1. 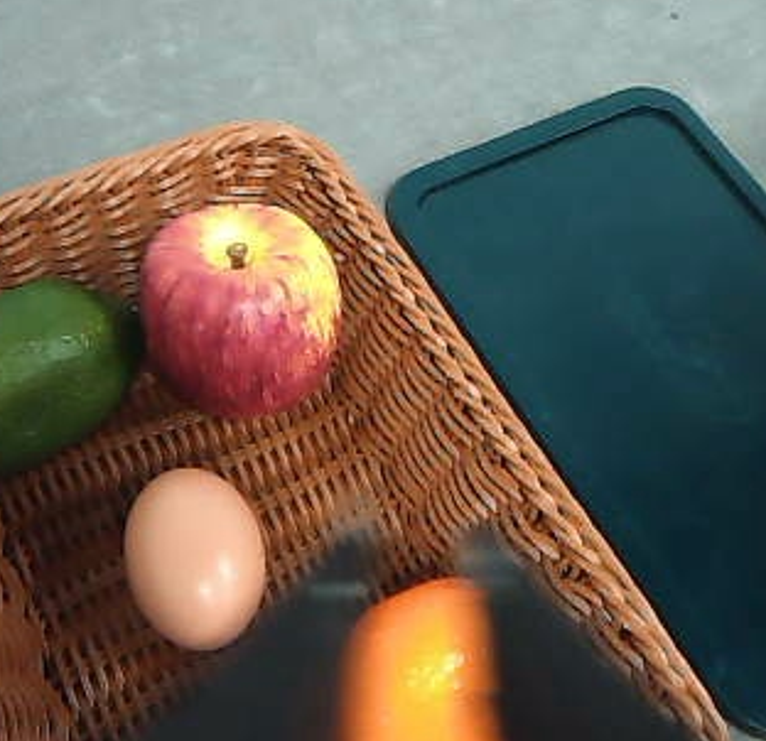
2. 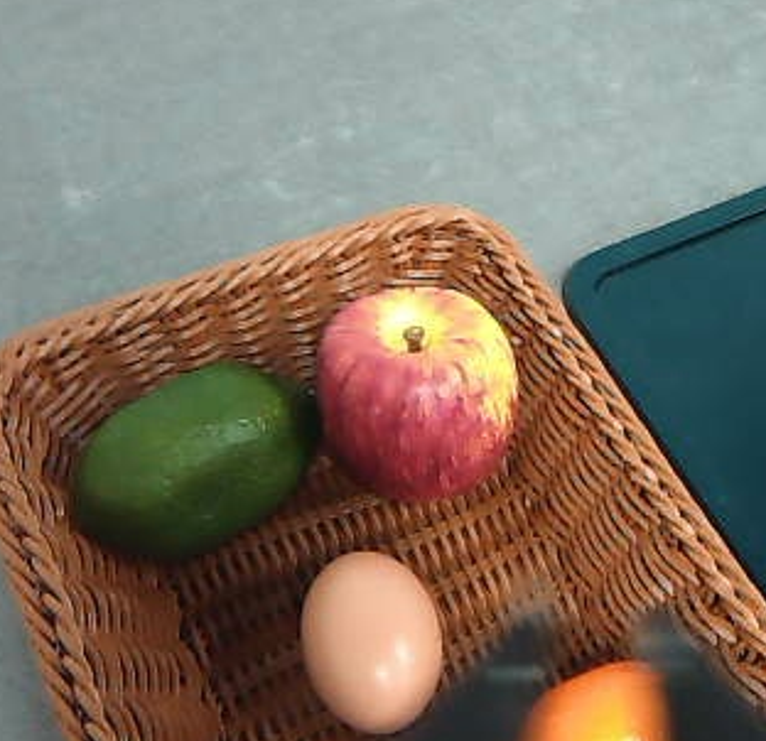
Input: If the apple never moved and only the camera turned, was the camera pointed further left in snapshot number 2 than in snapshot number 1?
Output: Yes.
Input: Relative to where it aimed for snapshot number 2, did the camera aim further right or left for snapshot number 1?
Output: Right.
